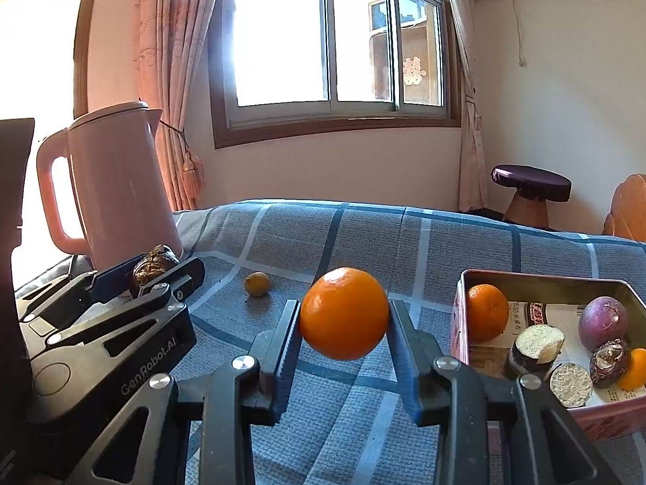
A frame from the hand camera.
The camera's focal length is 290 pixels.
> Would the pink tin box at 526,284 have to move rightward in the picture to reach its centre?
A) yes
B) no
B
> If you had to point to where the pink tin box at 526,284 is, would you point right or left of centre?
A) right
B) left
A
